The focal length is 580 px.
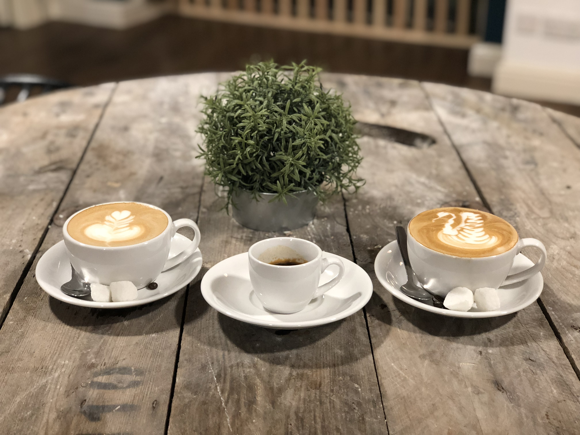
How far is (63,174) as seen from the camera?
1.15 meters

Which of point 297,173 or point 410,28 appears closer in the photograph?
point 297,173

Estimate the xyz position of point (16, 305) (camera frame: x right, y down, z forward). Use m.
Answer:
(-0.36, 0.12, 0.76)

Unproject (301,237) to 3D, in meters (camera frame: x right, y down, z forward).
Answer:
(0.02, 0.03, 0.94)

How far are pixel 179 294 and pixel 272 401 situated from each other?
0.77 feet

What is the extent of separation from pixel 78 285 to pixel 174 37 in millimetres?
4243

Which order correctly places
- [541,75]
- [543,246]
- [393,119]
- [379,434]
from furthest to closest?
[541,75], [393,119], [543,246], [379,434]

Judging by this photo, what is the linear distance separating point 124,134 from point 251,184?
56 centimetres

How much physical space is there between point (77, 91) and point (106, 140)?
36cm

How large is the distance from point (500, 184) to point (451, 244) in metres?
0.46

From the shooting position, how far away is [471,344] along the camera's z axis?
70 centimetres

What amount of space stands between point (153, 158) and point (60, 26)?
4232 millimetres

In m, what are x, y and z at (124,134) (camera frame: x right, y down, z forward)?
(-0.38, -0.19, 1.34)

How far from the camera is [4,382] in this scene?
2.08 feet

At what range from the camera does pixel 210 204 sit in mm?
1048

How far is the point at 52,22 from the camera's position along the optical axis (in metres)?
4.95

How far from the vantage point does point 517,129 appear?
4.49ft

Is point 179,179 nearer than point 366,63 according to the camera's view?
Yes

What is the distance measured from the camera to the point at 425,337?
0.71 metres

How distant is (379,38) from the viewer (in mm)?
4633

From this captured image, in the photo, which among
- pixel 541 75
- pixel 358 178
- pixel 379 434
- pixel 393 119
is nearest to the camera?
pixel 379 434

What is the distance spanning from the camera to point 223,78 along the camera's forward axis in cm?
162

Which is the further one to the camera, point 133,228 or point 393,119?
point 393,119
